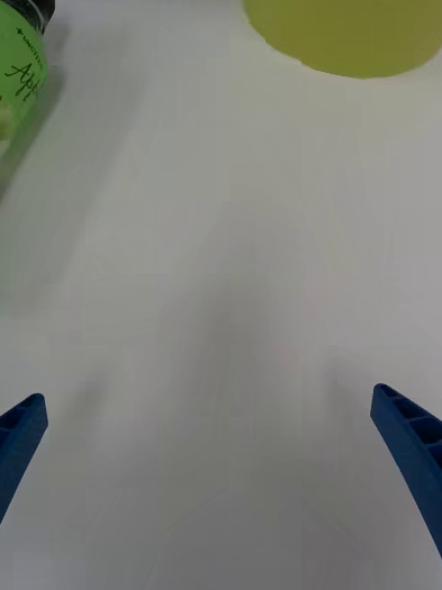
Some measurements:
Q: Quick one: the surface at (70, 582) nearer the lens than the surface at (222, 220)? Reply YES or NO.
A: YES
Q: How far from the camera would you say the surface at (25, 326) is (mm)? Roughly is fine.
A: around 218 mm
Q: How far is the surface at (71, 157) from where the picture was taken (mm)? Roughly is fine.
A: around 257 mm
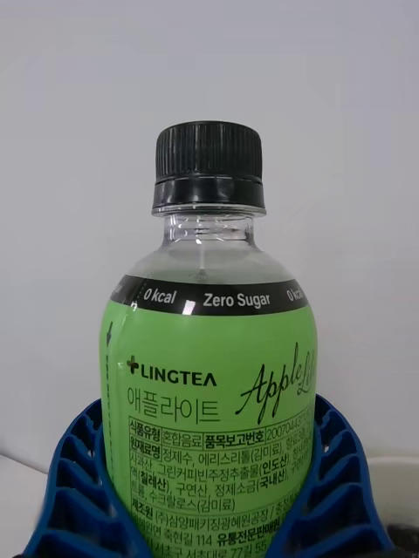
Q: Quick one: the surface at (154, 88) nearer the lens than the surface at (368, 213)? Reply YES or NO.
A: NO
Q: How far from the camera would you say the surface at (298, 78) is (mm)? Roughly is fine.
A: around 270 mm
Q: How far is the surface at (380, 124) from where the picture was taken (mm)? Roughly is fine.
A: around 254 mm
